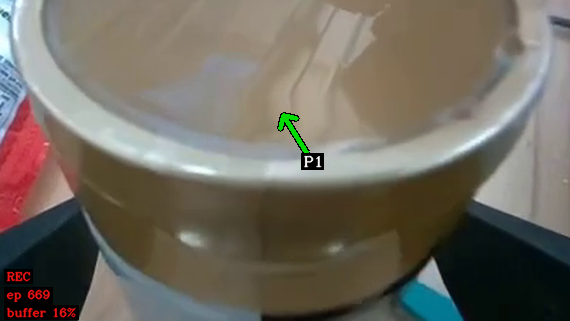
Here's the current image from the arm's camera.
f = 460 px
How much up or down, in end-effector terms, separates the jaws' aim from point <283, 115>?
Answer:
Up 2.4cm
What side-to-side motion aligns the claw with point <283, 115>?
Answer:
Right 0.2cm
